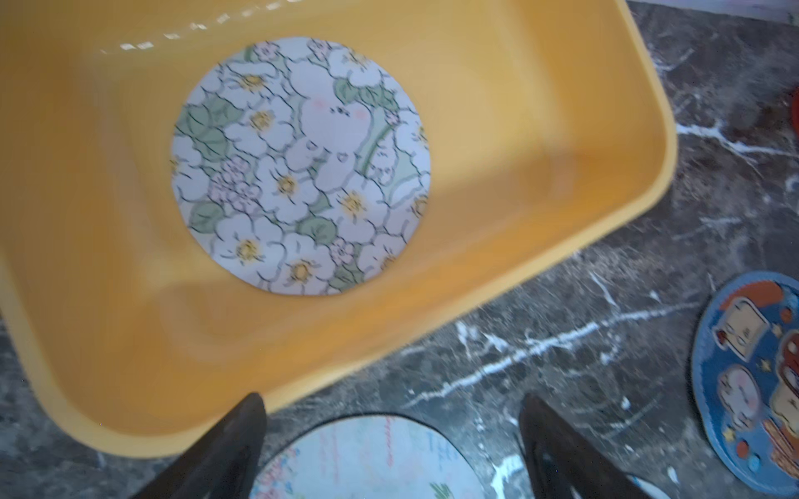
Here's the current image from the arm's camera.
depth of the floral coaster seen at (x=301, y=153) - 7.8 in
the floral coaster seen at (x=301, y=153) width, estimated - 7.0 in
